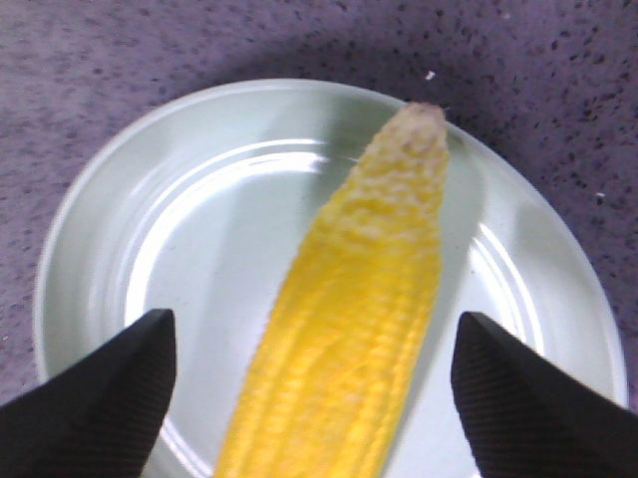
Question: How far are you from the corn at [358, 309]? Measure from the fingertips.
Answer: It's 1.3 centimetres.

